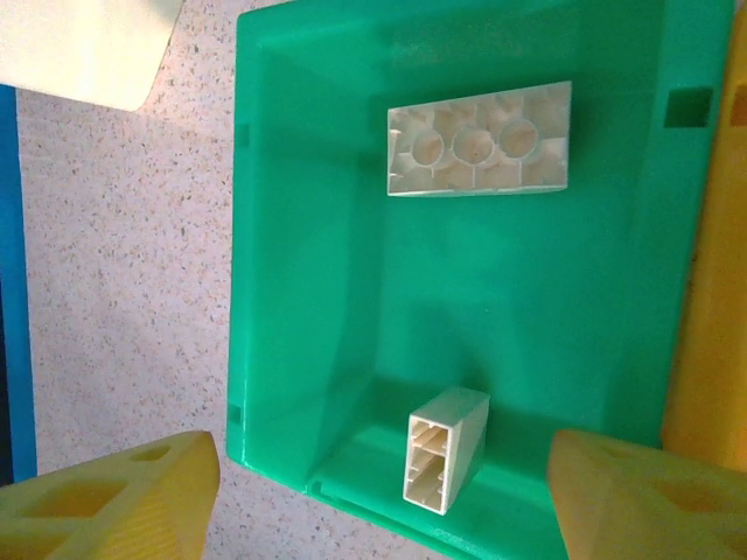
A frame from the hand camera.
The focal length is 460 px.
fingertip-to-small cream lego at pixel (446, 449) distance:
2.5 inches
